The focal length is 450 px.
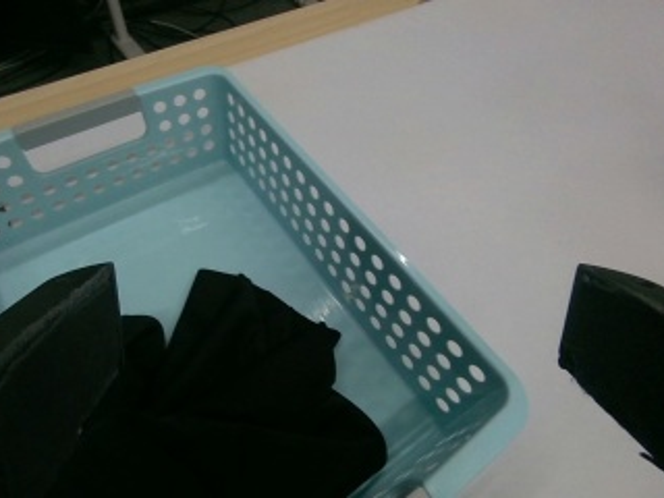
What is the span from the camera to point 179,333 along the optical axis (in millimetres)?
273

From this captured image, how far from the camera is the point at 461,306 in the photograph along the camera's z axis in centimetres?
33.0

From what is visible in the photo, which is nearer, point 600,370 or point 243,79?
point 600,370

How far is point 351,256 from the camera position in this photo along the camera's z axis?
274mm

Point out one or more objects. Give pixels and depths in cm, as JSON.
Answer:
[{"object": "black cloth", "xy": [256, 382], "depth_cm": 24.6}]

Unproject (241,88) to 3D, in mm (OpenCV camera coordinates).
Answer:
(-63, -111, 308)

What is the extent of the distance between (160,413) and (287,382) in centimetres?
6.9

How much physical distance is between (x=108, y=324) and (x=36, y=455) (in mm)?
26

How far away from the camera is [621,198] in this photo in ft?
1.33

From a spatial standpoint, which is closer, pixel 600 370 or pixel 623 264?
pixel 600 370

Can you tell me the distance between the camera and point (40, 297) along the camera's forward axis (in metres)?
0.07

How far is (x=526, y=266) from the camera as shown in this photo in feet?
1.17

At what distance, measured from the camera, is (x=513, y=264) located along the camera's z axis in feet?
1.17

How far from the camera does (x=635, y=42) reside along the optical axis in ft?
1.81

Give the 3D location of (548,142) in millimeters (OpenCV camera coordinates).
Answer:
(205, -102, 442)

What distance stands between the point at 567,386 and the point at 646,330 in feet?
0.86

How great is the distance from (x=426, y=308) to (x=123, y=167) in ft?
0.79

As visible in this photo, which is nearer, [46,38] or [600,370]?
[600,370]
